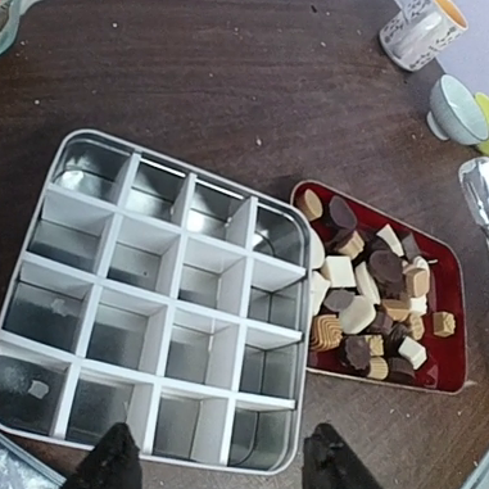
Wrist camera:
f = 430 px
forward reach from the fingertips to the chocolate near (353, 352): 7.5 inches.
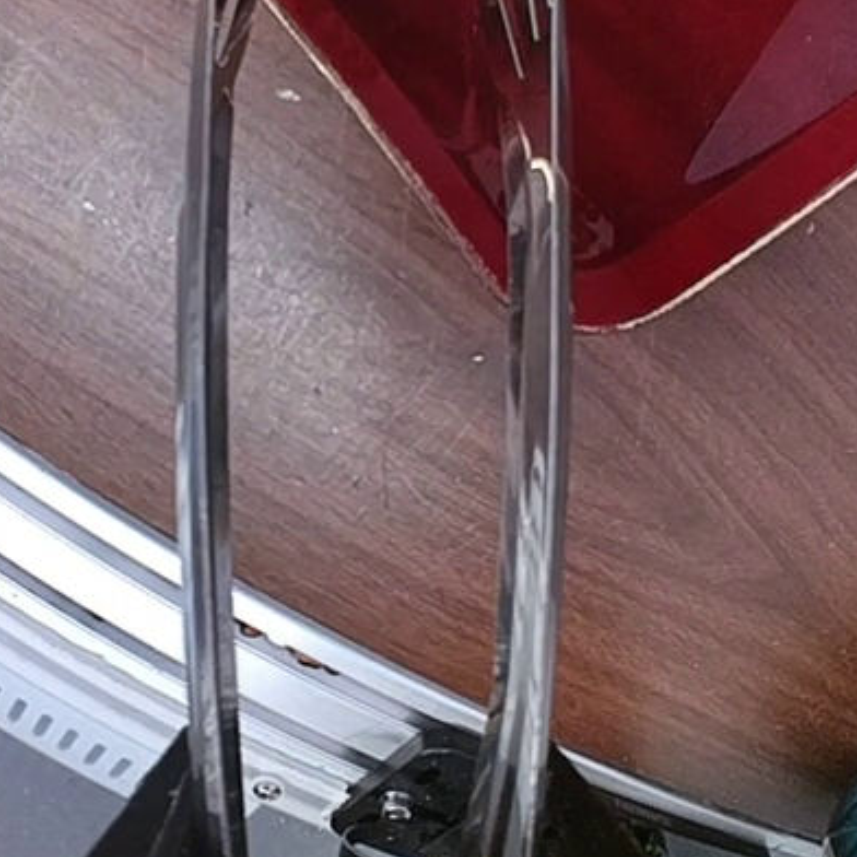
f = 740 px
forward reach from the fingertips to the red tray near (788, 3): 3.7 inches.
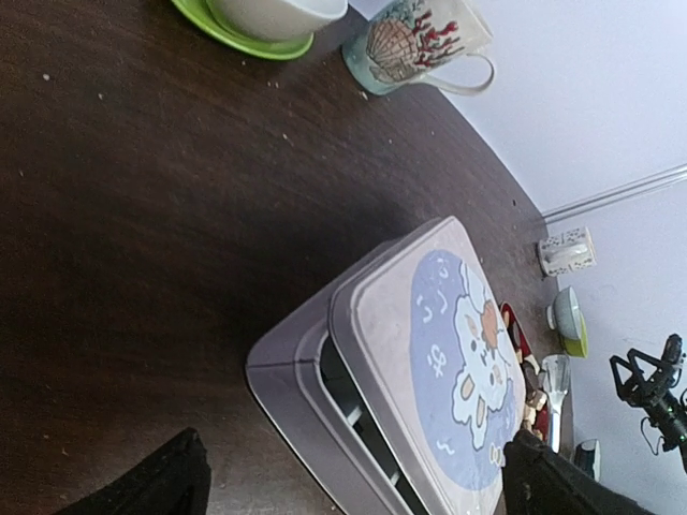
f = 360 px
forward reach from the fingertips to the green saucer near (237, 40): 7.7 inches.
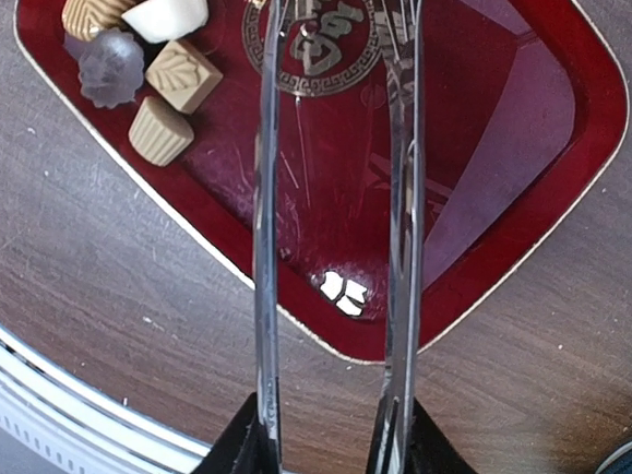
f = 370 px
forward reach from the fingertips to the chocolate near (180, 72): 2.5 inches.
